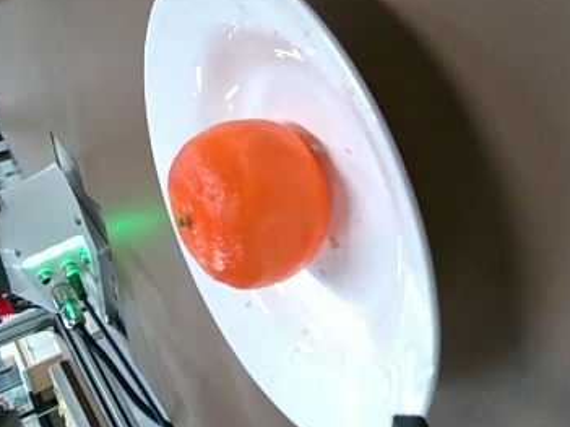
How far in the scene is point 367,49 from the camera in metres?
0.224

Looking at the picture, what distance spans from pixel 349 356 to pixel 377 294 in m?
0.038

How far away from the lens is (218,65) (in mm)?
286

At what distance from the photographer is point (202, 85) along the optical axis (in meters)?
0.301

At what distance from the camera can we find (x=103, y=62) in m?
0.499

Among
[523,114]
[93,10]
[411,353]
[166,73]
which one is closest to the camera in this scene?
[523,114]

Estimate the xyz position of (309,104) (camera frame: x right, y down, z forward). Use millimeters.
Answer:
(10, -44, 253)

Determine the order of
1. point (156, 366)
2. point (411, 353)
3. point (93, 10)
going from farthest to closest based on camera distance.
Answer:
point (156, 366), point (93, 10), point (411, 353)

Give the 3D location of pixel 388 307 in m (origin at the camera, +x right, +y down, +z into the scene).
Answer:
(0.040, 0.036, 0.247)

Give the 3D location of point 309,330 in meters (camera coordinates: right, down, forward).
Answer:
(0.012, 0.057, 0.310)

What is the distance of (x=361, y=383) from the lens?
0.872 feet

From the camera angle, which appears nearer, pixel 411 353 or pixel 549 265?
pixel 549 265

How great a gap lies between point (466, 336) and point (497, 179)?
6.8cm

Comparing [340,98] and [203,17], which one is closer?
[340,98]

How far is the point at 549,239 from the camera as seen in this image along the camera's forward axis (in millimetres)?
186

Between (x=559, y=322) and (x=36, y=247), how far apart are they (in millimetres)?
627

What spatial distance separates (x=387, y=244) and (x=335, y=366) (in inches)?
3.00

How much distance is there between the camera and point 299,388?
308mm

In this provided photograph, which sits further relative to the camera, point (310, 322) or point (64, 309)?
point (64, 309)

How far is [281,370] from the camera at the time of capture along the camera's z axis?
320 mm

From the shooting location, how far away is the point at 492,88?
7.28 inches

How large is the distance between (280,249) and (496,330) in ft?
0.277

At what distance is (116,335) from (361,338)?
0.629m
